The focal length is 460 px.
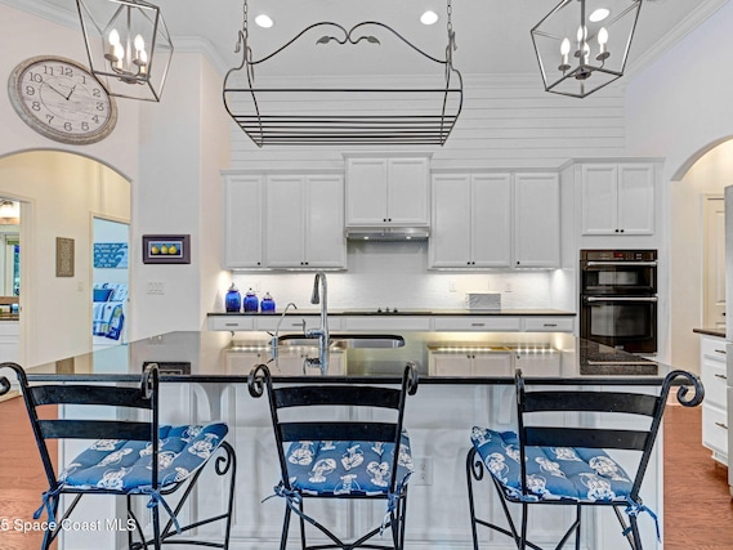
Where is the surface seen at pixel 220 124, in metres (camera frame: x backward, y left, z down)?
(-4.87, 1.54, -1.60)

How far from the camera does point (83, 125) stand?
161 inches

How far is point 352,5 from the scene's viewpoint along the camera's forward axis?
3.76 metres

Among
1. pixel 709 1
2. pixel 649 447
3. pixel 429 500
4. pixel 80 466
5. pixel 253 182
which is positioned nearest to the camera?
pixel 649 447

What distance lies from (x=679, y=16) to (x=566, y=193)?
1.68 meters

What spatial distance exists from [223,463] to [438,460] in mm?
963

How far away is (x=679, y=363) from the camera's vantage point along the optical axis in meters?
4.55

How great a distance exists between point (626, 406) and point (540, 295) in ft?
12.9

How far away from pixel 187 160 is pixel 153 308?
1.45 metres

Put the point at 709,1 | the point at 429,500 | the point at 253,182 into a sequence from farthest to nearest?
the point at 253,182 > the point at 709,1 > the point at 429,500

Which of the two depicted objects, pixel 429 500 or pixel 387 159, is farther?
pixel 387 159

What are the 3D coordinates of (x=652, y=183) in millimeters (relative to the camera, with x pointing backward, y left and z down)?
(-4343, -2753, -880)

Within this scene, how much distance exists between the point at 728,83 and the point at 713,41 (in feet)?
1.43

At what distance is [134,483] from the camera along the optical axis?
1427 millimetres

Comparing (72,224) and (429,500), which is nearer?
(429,500)

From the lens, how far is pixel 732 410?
256 cm

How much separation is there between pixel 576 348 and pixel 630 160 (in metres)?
2.97

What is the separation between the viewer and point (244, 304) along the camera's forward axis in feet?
15.8

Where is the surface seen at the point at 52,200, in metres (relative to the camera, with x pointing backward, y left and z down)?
(-5.17, 3.52, -0.84)

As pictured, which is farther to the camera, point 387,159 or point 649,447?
point 387,159

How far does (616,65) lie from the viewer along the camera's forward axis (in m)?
4.70

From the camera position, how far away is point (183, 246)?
4.34 meters

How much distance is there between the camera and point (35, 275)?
4964mm
